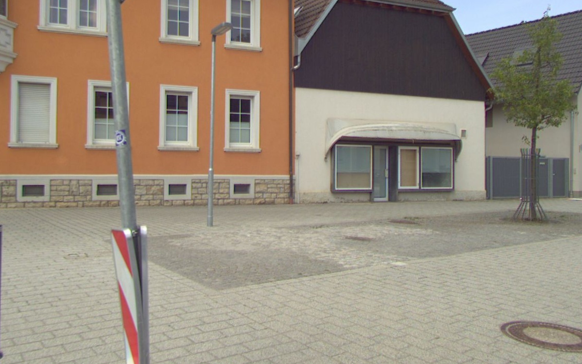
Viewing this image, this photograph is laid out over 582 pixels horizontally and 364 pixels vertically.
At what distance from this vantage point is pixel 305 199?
1816cm

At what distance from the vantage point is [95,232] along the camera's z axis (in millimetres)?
9587

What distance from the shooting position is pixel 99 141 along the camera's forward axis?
1531 centimetres

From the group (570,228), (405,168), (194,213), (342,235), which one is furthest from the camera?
(405,168)

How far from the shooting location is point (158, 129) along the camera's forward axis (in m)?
15.9

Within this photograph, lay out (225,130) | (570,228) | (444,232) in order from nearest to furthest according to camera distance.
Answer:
(444,232) < (570,228) < (225,130)

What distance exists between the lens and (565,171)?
81.1ft

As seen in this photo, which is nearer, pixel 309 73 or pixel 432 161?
pixel 309 73

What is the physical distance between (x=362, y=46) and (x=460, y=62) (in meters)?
4.78

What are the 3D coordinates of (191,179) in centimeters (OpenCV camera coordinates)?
(-321, -6, 1635)

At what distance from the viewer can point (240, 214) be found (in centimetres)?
1357

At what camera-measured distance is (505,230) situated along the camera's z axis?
10.5 meters

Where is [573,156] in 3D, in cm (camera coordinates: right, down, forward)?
(1286, -116, 2477)

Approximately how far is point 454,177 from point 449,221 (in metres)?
9.63

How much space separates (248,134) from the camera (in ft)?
57.4

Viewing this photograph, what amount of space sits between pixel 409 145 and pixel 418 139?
0.72 metres

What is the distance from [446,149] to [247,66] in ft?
29.0

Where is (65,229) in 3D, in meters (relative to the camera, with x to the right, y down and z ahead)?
(-4.42, 0.91, 9.81)

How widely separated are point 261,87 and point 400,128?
5.32 metres

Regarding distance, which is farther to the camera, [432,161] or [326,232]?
[432,161]

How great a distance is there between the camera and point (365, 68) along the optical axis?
19155 millimetres

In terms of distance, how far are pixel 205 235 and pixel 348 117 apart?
34.6 feet

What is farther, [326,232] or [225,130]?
[225,130]
